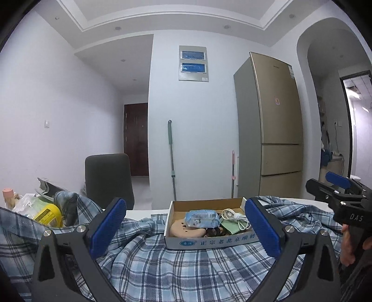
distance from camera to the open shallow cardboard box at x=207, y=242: 0.27 metres
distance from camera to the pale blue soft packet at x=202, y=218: 0.28 metres
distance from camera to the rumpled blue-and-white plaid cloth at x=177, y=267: 0.22 metres
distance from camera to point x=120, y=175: 1.01 metres
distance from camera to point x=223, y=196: 1.54 metres
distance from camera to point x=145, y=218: 0.40 metres
